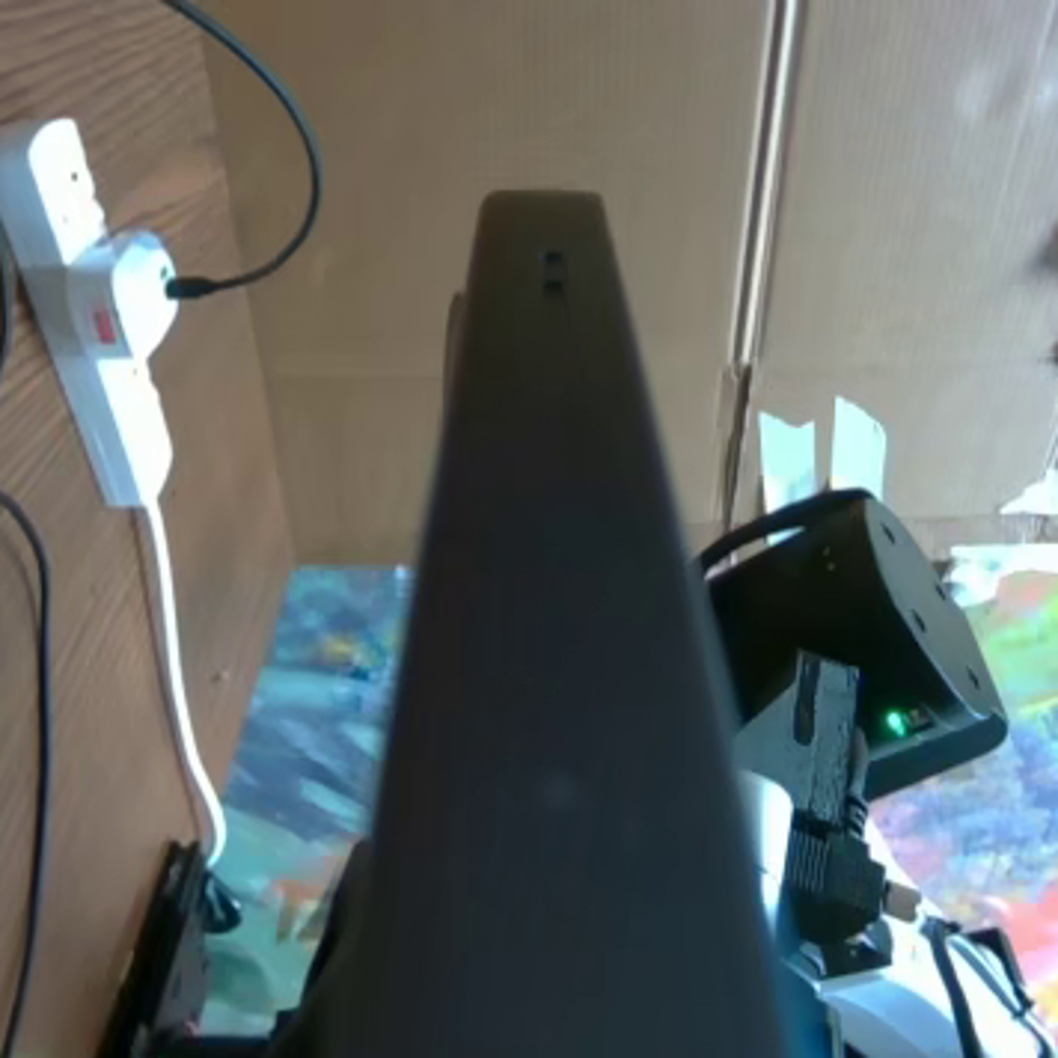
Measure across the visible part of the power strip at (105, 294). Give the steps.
Physical size: about 19.8 cm
Opposite edges: (40, 122), (169, 464)
Apparent size = sqrt((169 - 40)^2 + (464 - 122)^2) = 366 px
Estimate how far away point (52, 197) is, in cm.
44.2
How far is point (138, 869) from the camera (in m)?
0.58
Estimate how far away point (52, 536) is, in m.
0.48
